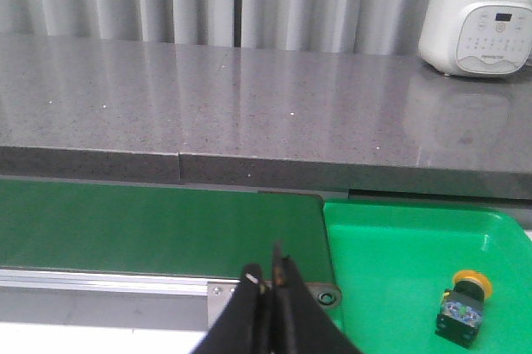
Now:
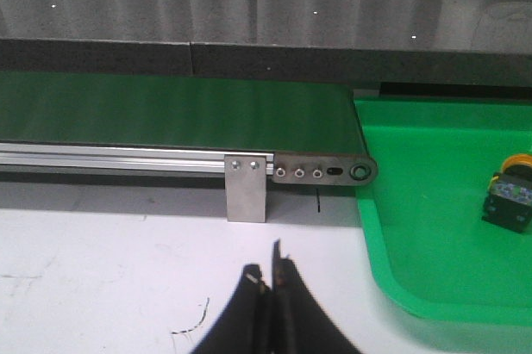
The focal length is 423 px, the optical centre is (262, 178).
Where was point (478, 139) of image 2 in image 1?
[437, 241]
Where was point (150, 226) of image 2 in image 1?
[137, 342]
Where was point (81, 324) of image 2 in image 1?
out of view
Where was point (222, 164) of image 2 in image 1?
[204, 289]
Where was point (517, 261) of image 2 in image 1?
out of view
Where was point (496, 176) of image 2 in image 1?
[447, 292]
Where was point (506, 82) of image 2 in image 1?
[459, 192]
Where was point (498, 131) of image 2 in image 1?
[454, 233]
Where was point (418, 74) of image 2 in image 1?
[382, 184]
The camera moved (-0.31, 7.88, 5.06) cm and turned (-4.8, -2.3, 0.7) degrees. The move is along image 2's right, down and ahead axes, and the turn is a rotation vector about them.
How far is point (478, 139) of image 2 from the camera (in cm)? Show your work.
Match in image 1: (437, 241)
Lens distortion: small
Corrected for the turn = (437, 241) rotated by (4.8, 2.3, -0.7) degrees = (456, 204)
Parallax in y = 204 - 139 = 65 px
Pixels from centre = 204 - 178 = 26 px
Depth = (focal length * move down - pixels from centre * move ahead) / parallax = (423 * 7.88 - 26 * 5.06) / 65 = (3333.24 - 131.56) / 65 = 3201.68 / 65 = 49.3 cm
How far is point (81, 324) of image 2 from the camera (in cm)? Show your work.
Match in image 1: out of view, so can't triangulate
Depth by eye ≈ 28.5 cm
